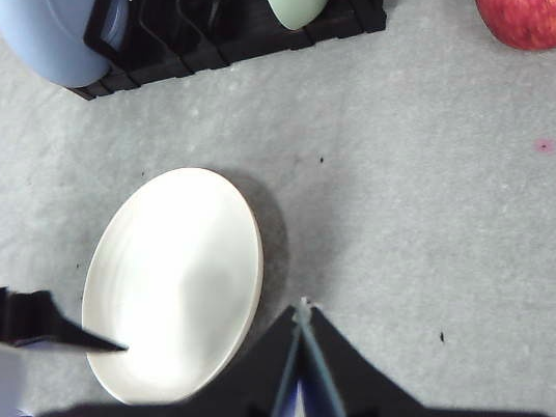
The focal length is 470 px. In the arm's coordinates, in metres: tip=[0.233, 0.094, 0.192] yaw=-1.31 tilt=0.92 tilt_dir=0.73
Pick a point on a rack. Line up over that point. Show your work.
Rack: pixel (238, 30)
Going straight down, the gripper lands at: (460, 377)
Offset right in the picture ~ -0.170 m
Offset up in the picture ~ 0.333 m
Picture right, in the arm's axes = (cos(yaw), sin(yaw)) = (cos(-1.31), sin(-1.31)) = (0.258, -0.966)
Picture up, in the arm's axes = (-sin(yaw), cos(yaw)) = (0.966, 0.258)
Move = offset right * picture right + offset up * picture up = -0.170 * (0.258, -0.966) + 0.333 * (0.966, 0.258) = (0.278, 0.250) m
New position = tip + move = (0.233, 0.094) + (0.278, 0.250) = (0.511, 0.344) m
Length of the move = sqrt(0.278**2 + 0.250**2) = 0.374 m
Lined up before the move (within 0.02 m)? 0.374 >= 0.02, so no
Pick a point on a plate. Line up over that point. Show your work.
Plate: pixel (175, 278)
Going straight down, the gripper lands at: (460, 377)
Offset right in the picture ~ -0.241 m
Offset up in the picture ~ 0.095 m
Picture right, in the arm's axes = (cos(yaw), sin(yaw)) = (cos(-1.31), sin(-1.31)) = (0.258, -0.966)
Picture up, in the arm's axes = (-sin(yaw), cos(yaw)) = (0.966, 0.258)
Move = offset right * picture right + offset up * picture up = -0.241 * (0.258, -0.966) + 0.095 * (0.966, 0.258) = (0.030, 0.257) m
New position = tip + move = (0.233, 0.094) + (0.030, 0.257) = (0.263, 0.351) m
Length of the move = sqrt(0.030**2 + 0.257**2) = 0.259 m
Lined up before the move (within 0.02 m)? 0.259 >= 0.02, so no
